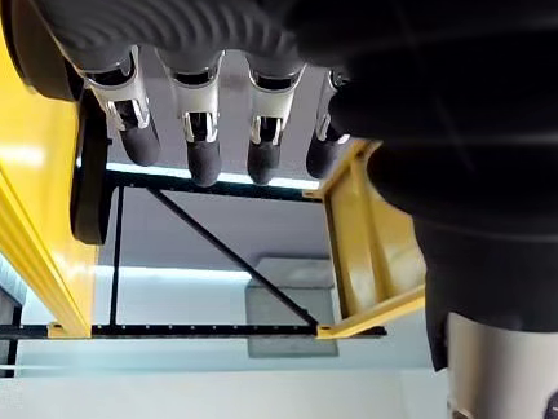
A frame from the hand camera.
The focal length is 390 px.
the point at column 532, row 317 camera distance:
6.6cm
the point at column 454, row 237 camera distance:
6.6cm
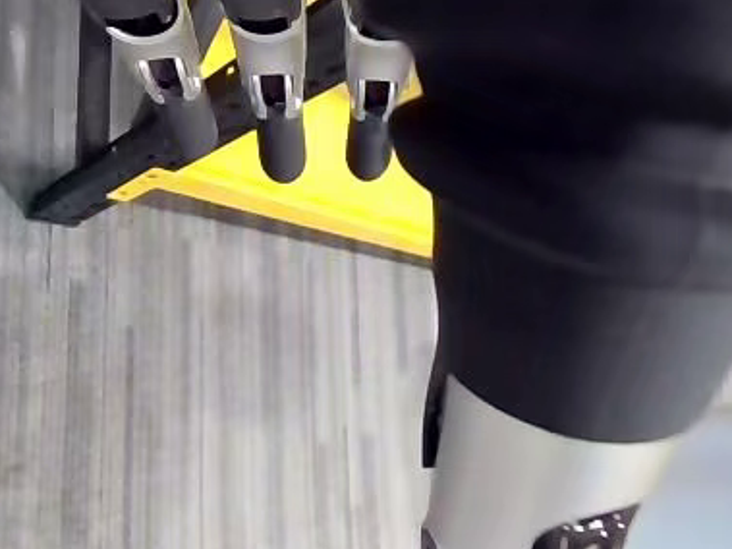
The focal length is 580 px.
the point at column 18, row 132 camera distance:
60.3cm
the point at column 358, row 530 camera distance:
85.9cm
